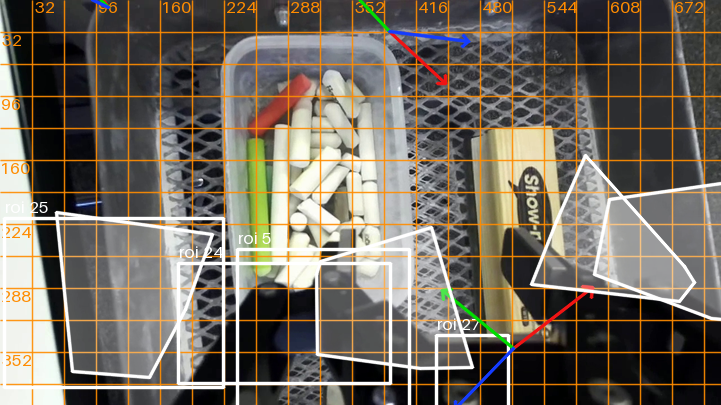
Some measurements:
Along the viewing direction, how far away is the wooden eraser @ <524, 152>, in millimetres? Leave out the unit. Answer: 220
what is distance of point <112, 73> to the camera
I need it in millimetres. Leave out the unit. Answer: 176
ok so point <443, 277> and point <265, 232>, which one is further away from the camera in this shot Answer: point <443, 277>
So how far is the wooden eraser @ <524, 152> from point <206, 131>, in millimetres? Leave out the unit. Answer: 186
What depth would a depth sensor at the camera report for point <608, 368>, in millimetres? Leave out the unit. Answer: 76
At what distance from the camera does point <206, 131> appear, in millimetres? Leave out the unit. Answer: 229
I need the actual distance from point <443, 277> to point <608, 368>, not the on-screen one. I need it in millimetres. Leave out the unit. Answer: 178
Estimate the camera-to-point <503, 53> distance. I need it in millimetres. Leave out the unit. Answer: 258
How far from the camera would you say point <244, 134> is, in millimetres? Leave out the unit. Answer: 209
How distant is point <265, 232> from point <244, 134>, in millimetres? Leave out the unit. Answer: 54
